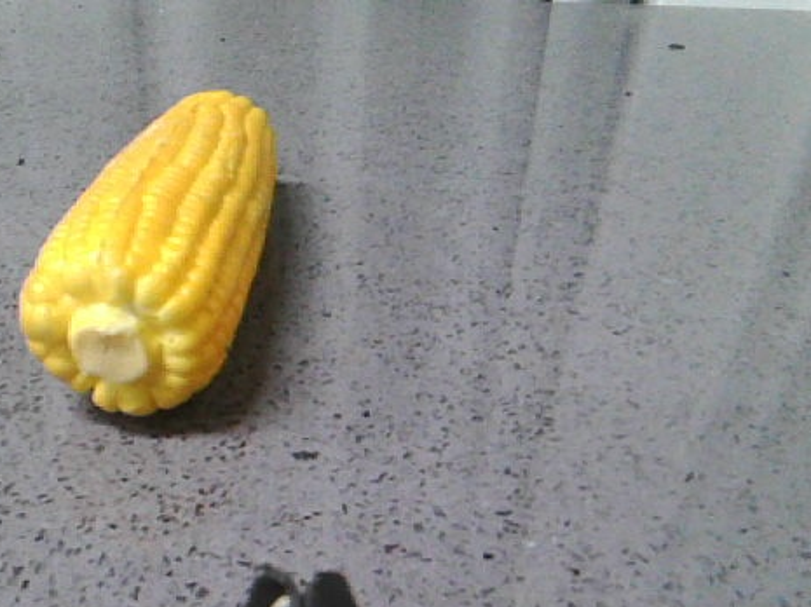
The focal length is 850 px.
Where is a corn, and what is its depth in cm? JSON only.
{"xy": [133, 295], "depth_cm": 19.1}
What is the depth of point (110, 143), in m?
0.37
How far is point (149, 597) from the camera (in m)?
0.17
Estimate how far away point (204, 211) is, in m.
0.21
